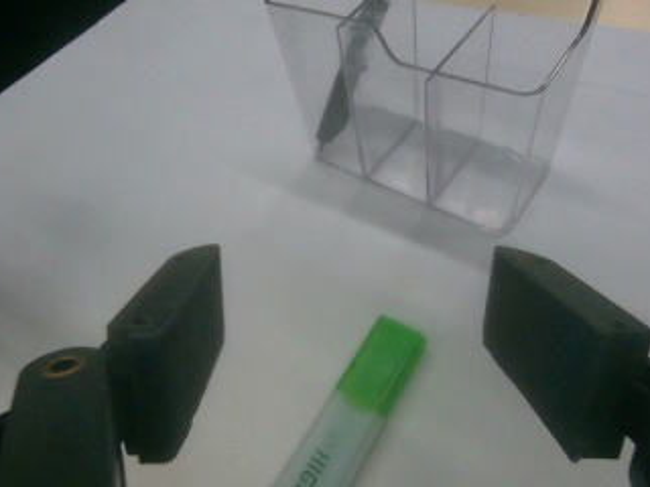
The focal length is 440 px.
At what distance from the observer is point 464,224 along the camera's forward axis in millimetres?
233

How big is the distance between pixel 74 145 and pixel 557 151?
34.2 centimetres

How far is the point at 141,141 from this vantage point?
1.076 feet

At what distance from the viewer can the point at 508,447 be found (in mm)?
171

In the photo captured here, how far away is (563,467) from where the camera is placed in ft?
0.538

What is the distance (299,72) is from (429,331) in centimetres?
14.2

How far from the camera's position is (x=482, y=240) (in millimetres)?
226

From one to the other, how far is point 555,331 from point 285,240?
184 millimetres

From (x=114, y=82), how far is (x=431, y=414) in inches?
14.69

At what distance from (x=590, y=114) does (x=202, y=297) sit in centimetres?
26.5

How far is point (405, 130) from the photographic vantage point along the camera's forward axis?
0.676 feet

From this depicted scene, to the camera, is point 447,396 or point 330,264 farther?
point 330,264

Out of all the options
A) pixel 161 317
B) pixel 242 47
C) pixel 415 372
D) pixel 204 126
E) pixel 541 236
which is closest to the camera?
pixel 161 317

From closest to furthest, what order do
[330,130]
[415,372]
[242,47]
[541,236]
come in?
[415,372] → [541,236] → [330,130] → [242,47]

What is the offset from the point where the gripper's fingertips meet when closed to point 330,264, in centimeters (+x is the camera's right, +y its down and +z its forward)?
(-0.4, 0.5, 12.2)

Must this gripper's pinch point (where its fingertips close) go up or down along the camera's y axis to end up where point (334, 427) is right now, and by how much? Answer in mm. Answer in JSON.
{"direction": "down", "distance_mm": 66}

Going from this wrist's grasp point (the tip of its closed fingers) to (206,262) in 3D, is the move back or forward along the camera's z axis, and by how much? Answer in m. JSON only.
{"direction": "back", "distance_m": 0.025}

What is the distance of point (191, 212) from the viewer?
0.906 ft

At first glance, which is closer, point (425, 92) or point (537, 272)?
point (537, 272)

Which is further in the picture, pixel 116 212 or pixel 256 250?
pixel 116 212

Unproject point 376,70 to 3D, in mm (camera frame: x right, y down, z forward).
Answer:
(22, -74, 187)

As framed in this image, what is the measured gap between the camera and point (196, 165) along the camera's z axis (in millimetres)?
300

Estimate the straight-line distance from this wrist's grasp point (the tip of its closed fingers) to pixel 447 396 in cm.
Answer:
10.4

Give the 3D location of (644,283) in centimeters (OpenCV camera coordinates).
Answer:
(14.2, 1.8, 19.7)

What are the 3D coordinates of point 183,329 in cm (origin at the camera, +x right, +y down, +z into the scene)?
(-2.4, 1.4, 7.3)

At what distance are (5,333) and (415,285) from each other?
233mm

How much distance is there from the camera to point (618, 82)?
0.270 metres
